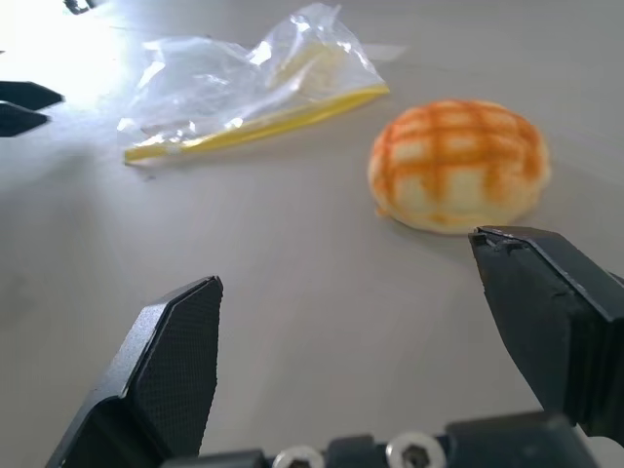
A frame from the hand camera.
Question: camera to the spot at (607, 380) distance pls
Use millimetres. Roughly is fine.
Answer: 61 mm

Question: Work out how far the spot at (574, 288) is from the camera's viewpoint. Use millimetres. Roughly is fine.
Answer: 62 mm

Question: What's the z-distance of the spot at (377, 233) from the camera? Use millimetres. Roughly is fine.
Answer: 207 mm

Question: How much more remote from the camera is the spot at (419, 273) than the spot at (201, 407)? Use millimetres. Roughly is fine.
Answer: 104 mm

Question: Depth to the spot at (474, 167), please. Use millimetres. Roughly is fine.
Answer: 177 mm

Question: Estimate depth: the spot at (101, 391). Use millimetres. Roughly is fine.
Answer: 61 mm

